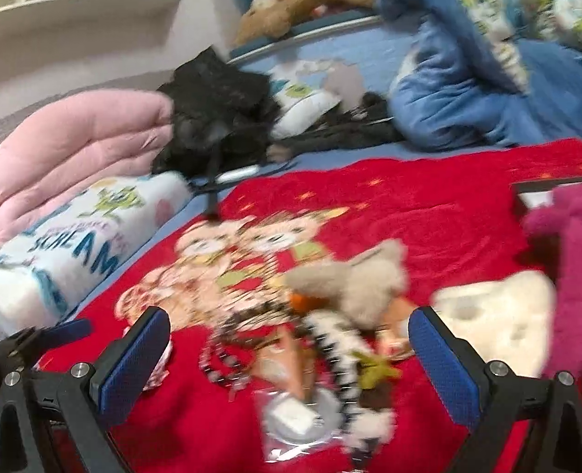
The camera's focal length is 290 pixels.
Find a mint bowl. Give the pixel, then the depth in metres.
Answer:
Not in view.
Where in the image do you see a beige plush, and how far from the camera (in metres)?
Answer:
[350, 281], 0.206 meters
